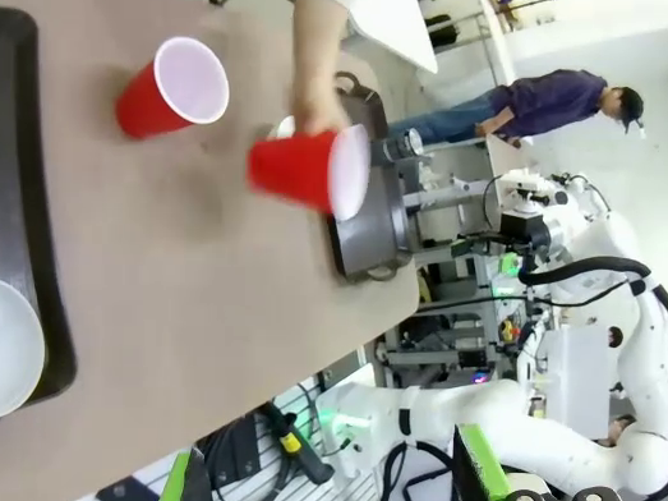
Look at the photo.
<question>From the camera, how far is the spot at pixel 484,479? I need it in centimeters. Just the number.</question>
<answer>10.1</answer>
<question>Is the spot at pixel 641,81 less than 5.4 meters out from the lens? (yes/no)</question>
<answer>yes</answer>
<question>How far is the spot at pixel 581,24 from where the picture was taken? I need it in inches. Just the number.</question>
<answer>118.9</answer>
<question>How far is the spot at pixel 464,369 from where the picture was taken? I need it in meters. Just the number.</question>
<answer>2.638</answer>
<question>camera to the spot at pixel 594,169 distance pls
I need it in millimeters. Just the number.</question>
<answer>3891</answer>
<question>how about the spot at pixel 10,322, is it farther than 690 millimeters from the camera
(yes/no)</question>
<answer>no</answer>
